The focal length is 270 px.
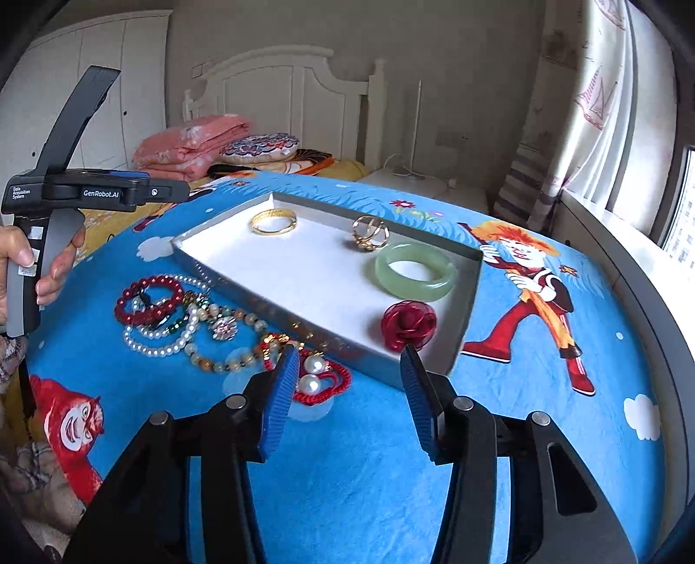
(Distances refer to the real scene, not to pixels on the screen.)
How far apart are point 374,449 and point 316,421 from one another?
0.038 meters

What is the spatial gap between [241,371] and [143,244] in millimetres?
285

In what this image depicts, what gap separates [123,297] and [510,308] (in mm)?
395

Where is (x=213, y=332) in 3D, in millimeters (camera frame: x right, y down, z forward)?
(-106, 36, 187)

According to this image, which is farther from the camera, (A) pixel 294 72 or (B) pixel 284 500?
(A) pixel 294 72

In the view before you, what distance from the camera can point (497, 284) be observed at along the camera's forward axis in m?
0.262

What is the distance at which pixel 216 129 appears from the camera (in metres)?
1.125

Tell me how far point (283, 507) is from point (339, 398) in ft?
0.260

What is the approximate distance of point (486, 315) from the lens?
22.5 centimetres

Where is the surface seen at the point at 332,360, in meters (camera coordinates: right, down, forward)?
(-0.012, 0.051, 0.181)

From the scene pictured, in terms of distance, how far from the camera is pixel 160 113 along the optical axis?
1498 millimetres

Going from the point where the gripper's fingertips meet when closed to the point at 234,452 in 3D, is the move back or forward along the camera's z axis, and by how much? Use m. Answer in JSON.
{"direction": "back", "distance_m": 0.077}

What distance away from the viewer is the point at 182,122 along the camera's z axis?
1522mm

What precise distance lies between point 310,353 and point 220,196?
388 mm

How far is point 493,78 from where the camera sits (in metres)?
0.768

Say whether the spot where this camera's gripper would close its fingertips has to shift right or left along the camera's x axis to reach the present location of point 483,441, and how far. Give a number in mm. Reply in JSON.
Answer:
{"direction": "right", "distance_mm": 33}

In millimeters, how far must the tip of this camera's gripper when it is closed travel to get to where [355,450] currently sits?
57

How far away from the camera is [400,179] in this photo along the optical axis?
105.4 cm

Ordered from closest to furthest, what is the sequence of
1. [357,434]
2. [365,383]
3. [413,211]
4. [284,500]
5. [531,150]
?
[284,500] < [357,434] < [365,383] < [413,211] < [531,150]

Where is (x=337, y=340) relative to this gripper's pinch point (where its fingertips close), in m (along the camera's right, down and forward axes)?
(-0.009, -0.003, 0.035)

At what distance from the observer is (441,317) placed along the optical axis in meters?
0.217

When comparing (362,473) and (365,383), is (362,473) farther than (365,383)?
No

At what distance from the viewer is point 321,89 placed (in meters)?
1.079

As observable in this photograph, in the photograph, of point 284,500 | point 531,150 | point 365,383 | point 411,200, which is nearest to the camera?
point 284,500

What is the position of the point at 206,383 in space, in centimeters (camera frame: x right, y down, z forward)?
(-9.9, 6.7, 15.8)

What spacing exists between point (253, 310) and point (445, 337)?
0.505ft

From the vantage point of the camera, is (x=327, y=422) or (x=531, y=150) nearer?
(x=327, y=422)
